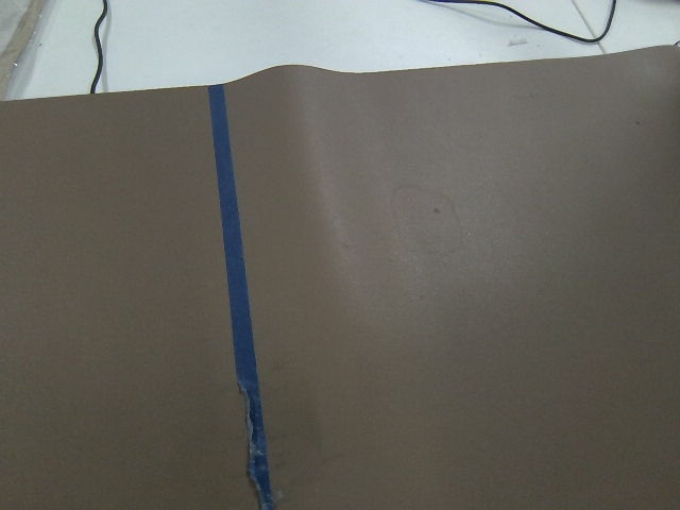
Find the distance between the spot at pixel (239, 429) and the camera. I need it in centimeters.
Approx. 23.2 cm
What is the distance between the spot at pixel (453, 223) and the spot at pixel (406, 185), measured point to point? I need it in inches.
Approx. 1.5 in
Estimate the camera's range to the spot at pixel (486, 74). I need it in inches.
Approx. 14.0 in
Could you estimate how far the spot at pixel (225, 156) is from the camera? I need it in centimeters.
Approx. 30.4 cm
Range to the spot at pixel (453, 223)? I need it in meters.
Approx. 0.294 m
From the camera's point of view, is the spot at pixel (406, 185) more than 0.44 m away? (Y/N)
N
